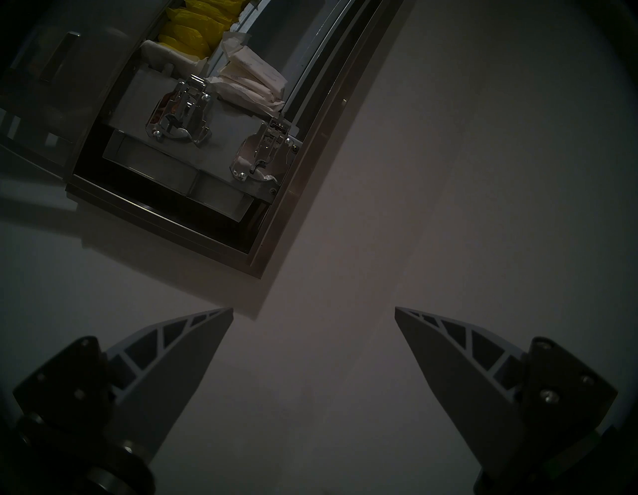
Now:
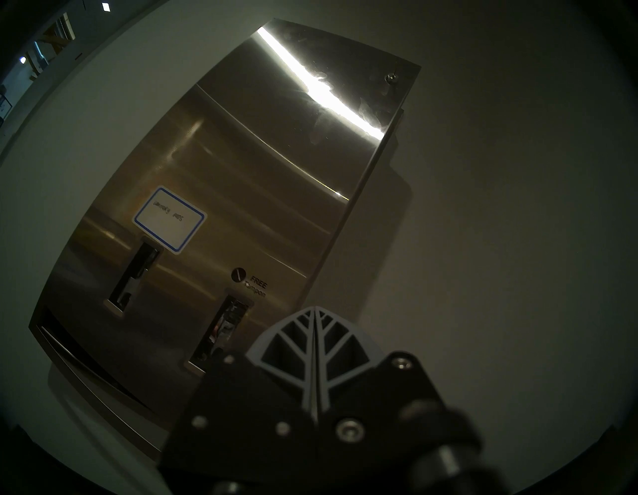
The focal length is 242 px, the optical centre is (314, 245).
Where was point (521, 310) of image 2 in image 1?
[526, 170]
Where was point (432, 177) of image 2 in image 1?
[449, 35]
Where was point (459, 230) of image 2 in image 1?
[474, 87]
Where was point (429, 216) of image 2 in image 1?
[446, 69]
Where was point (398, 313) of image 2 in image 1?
[415, 157]
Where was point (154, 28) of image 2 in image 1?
out of view
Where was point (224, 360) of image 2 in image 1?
on the gripper
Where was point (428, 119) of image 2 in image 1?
out of view
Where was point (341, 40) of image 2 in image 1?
out of view
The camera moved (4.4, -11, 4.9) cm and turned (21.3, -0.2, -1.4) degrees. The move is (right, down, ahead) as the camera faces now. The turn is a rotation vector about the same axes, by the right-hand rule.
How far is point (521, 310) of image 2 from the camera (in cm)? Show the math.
In image 1: (526, 170)
Lens distortion: too large to triangulate
Depth ≈ 43.6 cm
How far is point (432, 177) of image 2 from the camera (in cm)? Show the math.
In image 1: (449, 35)
Lens distortion: too large to triangulate
Depth ≈ 49.1 cm
